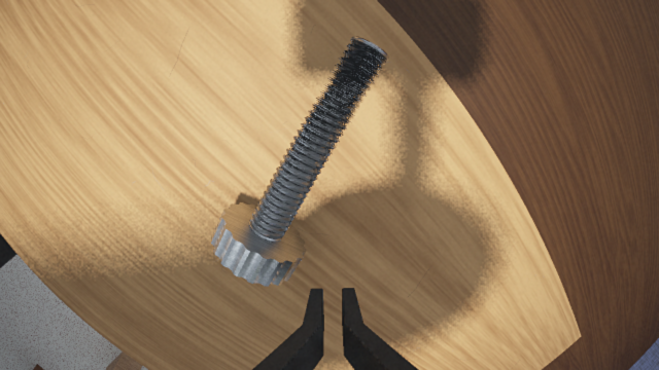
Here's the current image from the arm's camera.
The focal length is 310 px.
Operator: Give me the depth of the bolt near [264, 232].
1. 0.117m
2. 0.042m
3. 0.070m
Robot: 1.
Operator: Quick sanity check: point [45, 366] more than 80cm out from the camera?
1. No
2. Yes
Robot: 2.
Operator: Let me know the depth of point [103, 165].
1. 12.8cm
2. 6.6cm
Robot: 1.
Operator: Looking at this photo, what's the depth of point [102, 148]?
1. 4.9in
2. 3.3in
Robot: 1.
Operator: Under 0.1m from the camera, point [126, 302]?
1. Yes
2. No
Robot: 2.
